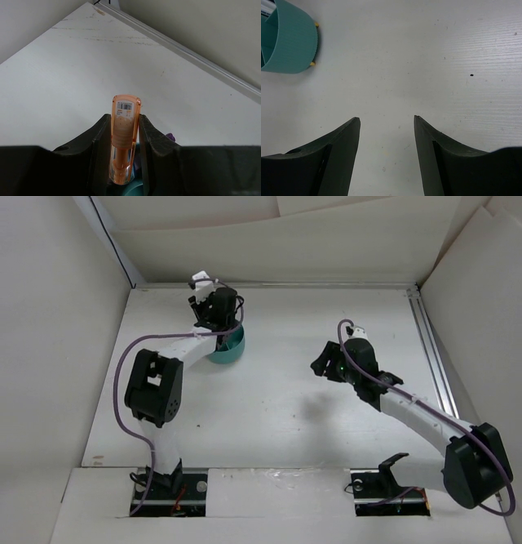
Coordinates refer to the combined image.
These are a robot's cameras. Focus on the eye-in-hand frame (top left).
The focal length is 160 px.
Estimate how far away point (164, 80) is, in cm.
35.0
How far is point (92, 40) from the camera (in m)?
0.391
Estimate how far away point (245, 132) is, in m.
0.308
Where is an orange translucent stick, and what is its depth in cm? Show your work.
Location: (124, 139)
Endpoints: (118, 184), (127, 94)
Span in the image = √((127 − 118)² + (184 − 94)²) = 90 px
Physical span ≈ 8.4 cm
Distance from the camera = focal length × physical span ÷ span in the image = 160 × 8.4 ÷ 90 = 14.9 cm
